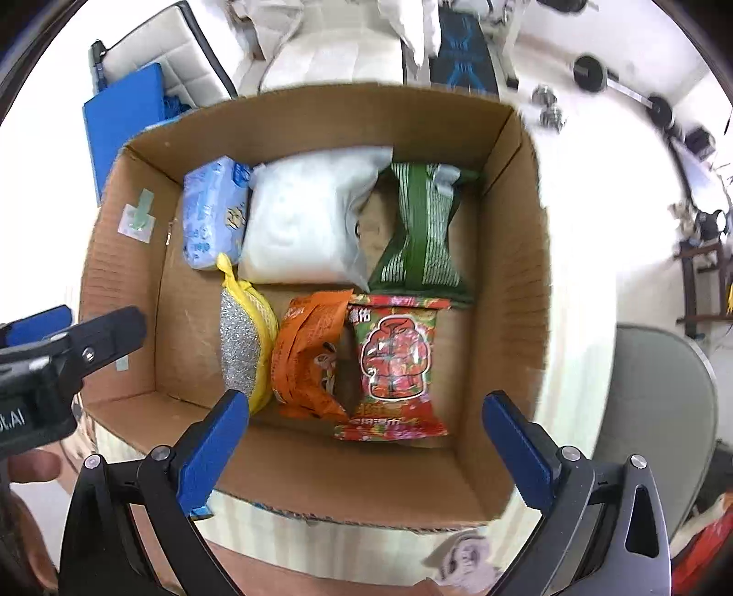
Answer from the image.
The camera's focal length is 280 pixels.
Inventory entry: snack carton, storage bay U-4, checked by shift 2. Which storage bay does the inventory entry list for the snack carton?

The snack carton is listed in storage bay U-4.

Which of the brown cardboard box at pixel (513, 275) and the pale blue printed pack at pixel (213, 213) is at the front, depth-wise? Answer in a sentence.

Comparing how far the brown cardboard box at pixel (513, 275) and the pale blue printed pack at pixel (213, 213) are from the camera, the nearer is the brown cardboard box.

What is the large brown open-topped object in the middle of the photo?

It is a cardboard box.

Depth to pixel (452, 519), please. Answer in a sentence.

The camera's distance to pixel (452, 519) comes out to 11.5 cm.

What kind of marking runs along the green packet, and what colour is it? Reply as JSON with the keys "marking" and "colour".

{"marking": "stripes", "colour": "white"}

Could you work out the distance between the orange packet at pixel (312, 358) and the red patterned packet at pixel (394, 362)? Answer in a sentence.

As the crow flies, the orange packet at pixel (312, 358) to the red patterned packet at pixel (394, 362) is 5.5 cm.

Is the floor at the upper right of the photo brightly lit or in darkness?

The floor there is brightly lit.

